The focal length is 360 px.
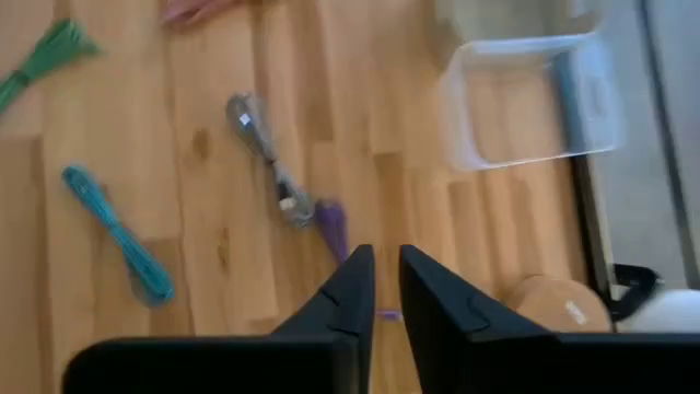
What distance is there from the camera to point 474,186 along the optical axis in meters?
0.452

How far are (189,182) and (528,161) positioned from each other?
0.421 meters

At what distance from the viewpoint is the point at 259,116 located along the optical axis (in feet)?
1.341

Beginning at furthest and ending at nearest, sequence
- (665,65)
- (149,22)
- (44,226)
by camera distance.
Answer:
1. (665,65)
2. (149,22)
3. (44,226)

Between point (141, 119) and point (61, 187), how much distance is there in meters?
0.105

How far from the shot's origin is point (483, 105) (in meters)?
0.467

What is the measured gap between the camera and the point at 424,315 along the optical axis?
7.8cm

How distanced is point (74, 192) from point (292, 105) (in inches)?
9.63

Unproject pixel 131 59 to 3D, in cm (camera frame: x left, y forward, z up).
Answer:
(24.9, 38.8, 15.2)

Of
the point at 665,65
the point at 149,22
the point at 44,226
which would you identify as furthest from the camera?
the point at 665,65

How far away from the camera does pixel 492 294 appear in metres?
0.442

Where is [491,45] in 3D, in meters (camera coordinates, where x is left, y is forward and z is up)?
(-0.149, 0.390, 0.168)

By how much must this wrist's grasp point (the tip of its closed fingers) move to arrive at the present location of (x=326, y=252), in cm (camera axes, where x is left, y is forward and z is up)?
(4.5, 29.8, -4.5)

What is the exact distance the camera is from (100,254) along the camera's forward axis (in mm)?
362

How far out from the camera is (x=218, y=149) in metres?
0.396

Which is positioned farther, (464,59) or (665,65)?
(665,65)

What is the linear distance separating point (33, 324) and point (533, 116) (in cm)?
62.0

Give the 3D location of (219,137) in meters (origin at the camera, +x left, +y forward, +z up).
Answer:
(0.155, 0.398, 0.067)

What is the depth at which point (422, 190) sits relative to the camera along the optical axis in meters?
0.438

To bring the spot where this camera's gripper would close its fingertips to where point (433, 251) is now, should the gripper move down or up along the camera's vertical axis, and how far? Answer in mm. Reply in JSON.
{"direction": "down", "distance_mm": 48}

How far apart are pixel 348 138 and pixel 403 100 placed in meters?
0.088

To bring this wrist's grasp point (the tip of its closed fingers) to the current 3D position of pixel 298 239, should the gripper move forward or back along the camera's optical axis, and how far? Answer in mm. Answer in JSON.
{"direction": "forward", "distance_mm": 294}

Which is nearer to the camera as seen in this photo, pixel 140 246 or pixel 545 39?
pixel 140 246

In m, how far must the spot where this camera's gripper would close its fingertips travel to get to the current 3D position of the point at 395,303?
0.327

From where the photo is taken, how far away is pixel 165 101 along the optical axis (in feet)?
1.281

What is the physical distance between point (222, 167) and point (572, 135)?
0.449m

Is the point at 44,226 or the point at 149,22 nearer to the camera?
the point at 44,226
